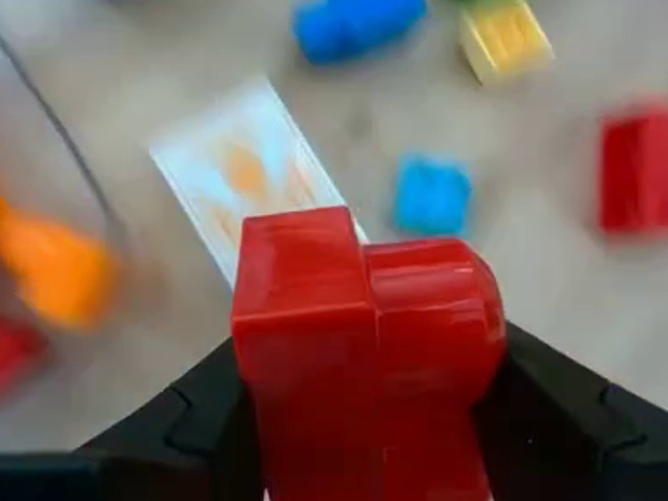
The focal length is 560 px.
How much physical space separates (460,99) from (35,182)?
218 millimetres

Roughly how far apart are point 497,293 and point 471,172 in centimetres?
21.8

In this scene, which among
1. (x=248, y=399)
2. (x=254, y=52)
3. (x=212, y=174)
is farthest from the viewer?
(x=254, y=52)

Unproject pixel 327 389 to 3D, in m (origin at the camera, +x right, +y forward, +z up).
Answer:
(-0.001, 0.079, -0.019)

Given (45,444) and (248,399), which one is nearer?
(248,399)

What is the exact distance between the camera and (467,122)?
0.955 feet

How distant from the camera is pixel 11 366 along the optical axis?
0.755 ft

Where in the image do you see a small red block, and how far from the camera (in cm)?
(366, 361), 7.7 cm

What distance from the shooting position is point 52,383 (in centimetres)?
26.3

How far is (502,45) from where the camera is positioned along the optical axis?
273 millimetres

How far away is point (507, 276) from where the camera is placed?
0.285 meters

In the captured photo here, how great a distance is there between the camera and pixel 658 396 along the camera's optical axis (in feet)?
0.940

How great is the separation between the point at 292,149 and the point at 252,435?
19.9 centimetres

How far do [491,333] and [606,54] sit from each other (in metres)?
0.279

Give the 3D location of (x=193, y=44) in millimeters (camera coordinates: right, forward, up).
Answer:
(-72, 282, 105)

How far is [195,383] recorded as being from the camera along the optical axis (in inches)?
2.96

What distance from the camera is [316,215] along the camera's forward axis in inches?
3.85
